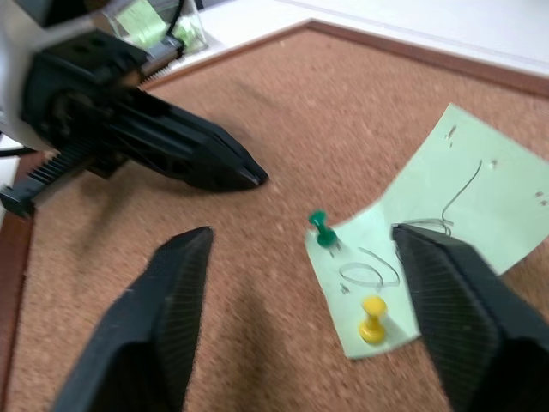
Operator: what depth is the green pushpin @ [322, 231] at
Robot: Depth: 12.2 cm.
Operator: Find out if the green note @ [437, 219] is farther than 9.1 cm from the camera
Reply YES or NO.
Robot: YES
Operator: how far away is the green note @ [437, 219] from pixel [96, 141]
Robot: Looks like 14.6 cm.
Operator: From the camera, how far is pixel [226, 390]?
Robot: Pixel [226, 390] sits about 9.6 cm away.
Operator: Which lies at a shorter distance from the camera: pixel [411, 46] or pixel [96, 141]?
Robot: Pixel [96, 141] is closer to the camera.
